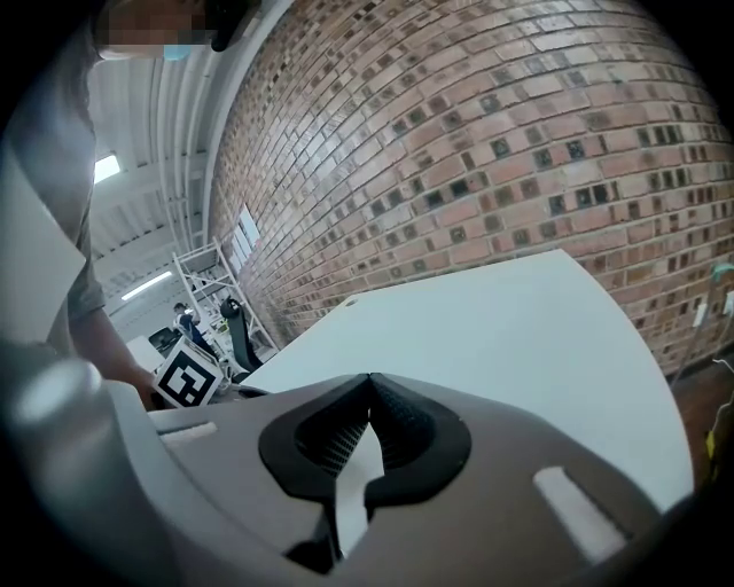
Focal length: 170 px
Question: Farther one, the point at column 333, row 274 or the point at column 352, row 205?
(A) the point at column 333, row 274
(B) the point at column 352, row 205
Answer: A

Question: Estimate, in the real 3D scene, the distance from the point at column 504, row 383 to the point at column 385, row 322.
(A) 296 millimetres
(B) 144 millimetres
Answer: A

Question: Camera distance of the point at column 508, row 229?
(A) 78 millimetres
(B) 222 millimetres
(C) 131 millimetres
(D) 376 millimetres
Answer: D

Question: What's the 3D distance the point at column 352, row 205 to the point at column 508, row 229?
(A) 518 millimetres
(B) 169 millimetres
(C) 296 millimetres
Answer: A

Question: Tell me the distance between the point at column 293, row 148 and the point at column 333, row 274.
(A) 359 millimetres
(B) 203 millimetres
(C) 114 millimetres
(D) 635 millimetres
Answer: D

Question: The point at column 504, row 383 is it farther from camera than the point at column 293, row 148?
(A) Yes
(B) No
Answer: B

Question: Estimate how far from the lens the point at column 500, row 179 is.
(A) 916 millimetres
(B) 331 millimetres
(C) 550 millimetres
(D) 1526 millimetres
Answer: B

